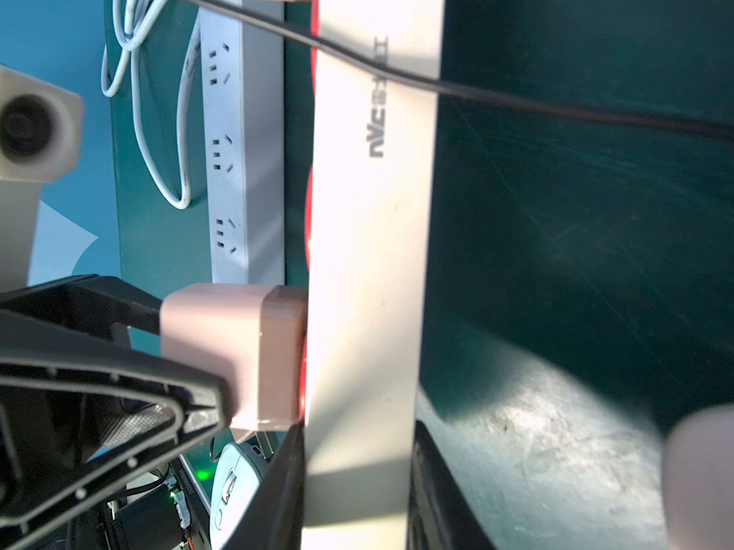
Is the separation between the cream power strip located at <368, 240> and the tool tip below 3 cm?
no
